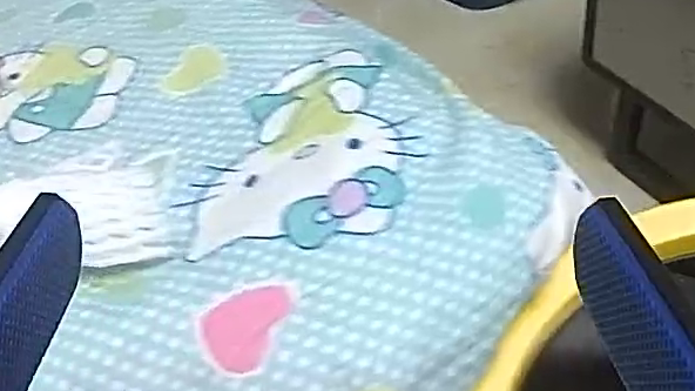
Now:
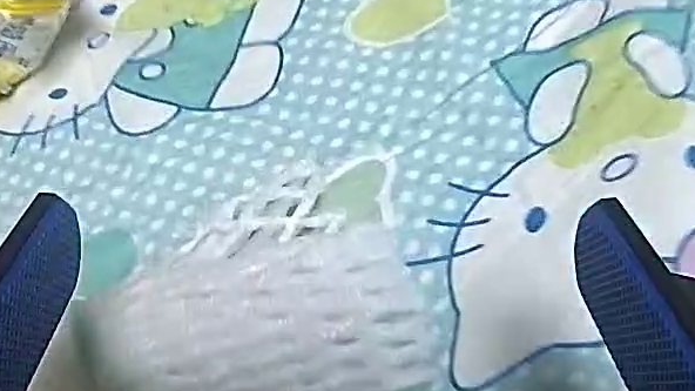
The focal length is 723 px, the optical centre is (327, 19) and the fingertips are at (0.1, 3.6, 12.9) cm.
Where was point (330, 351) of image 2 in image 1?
[104, 228]
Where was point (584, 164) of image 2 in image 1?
[286, 151]
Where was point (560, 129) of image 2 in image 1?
[277, 134]
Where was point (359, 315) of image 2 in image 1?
[128, 209]
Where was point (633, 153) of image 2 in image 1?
[316, 143]
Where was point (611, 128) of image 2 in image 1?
[307, 131]
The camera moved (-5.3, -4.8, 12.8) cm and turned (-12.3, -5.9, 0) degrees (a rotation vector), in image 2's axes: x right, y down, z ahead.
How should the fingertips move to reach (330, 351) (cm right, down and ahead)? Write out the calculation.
In image 1: (104, 228)
Lens distortion: noticeable, but triangulation still works here
With the camera's turn undone = (104, 228) rotated by (12.3, 5.9, 0) degrees = (190, 64)
Shift in y = 64 - 351 = -287 px
Pixels from centre = 64 - 19 = 45 px
Depth = (focal length * move down - pixels from centre * move ahead) / shift = (723 * (-4.8) - 45 * 12.8) / (-287) = (-3470.4 - 576) / (-287) = -4046.4 / (-287) = 14.1 cm
Right of the camera ≈ 0.1 cm
Down from the camera ≈ 7.0 cm
From the fingertips = (right, down, depth) - fingertips = (0.1, 7.0, 14.1) - (0.1, 3.6, 12.9) = (0.0, 3.4, 1.2) cm
Between the fingers? no
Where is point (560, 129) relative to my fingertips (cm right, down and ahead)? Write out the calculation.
In image 1: (277, 134)
Lens distortion: small
With the camera's turn undone = (277, 134) rotated by (12.3, 5.9, 0) degrees = (352, -22)
Shift in x = 352 - 560 = -208 px
Pixels from centre = 352 - 327 = 25 px
Depth = (focal length * move right - pixels from centre * move ahead) / shift = (723 * (-5.3) - 25 * 12.8) / (-208) = (-3831.9 - 320) / (-208) = -4151.9 / (-208) = 20.0 cm
Right of the camera ≈ 6.7 cm
Down from the camera ≈ 3.2 cm
From the fingertips = (right, down, depth) - fingertips = (6.7, 3.2, 20.0) - (0.1, 3.6, 12.9) = (6.6, -0.4, 7.1) cm
Between the fingers? no
